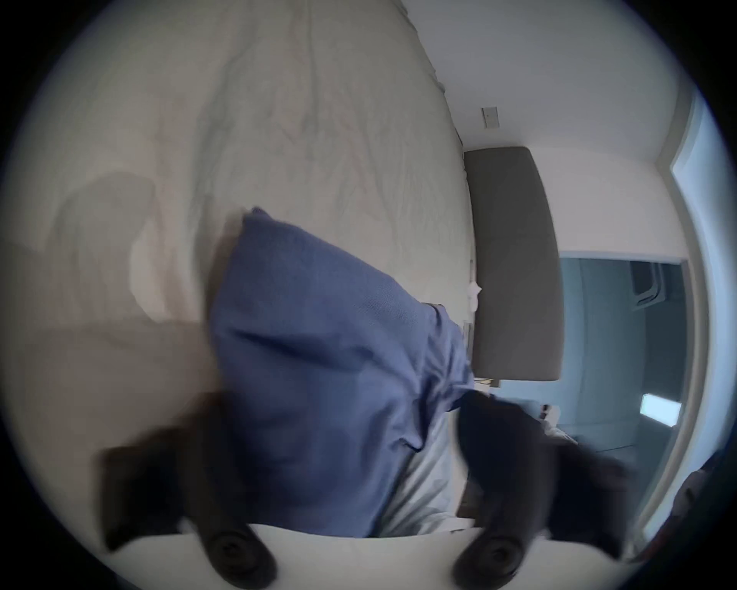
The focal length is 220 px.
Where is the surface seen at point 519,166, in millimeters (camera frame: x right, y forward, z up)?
(905, 957, 776)

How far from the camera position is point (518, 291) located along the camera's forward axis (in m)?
0.93

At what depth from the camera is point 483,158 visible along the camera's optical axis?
1.09 metres

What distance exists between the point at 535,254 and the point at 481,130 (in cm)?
93.2

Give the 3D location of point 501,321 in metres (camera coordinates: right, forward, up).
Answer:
(0.657, 0.956, -0.127)

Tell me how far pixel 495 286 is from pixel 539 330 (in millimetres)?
318

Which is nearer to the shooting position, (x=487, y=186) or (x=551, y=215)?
(x=551, y=215)

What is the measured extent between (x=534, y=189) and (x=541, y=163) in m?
0.28

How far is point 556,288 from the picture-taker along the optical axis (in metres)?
0.82

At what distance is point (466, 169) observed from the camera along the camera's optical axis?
115.1 cm

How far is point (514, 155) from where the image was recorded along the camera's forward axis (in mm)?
976

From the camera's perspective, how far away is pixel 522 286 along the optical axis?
92.2 centimetres

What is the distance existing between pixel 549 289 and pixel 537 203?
18.97 inches

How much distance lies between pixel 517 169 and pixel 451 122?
0.48 metres

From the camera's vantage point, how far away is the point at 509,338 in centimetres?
91.9

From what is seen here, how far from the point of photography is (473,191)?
111.4 centimetres

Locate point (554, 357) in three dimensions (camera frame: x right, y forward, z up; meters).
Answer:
(0.885, 0.771, -0.292)

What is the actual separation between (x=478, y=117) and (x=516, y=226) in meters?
0.78

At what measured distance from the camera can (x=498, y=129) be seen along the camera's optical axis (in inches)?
40.02
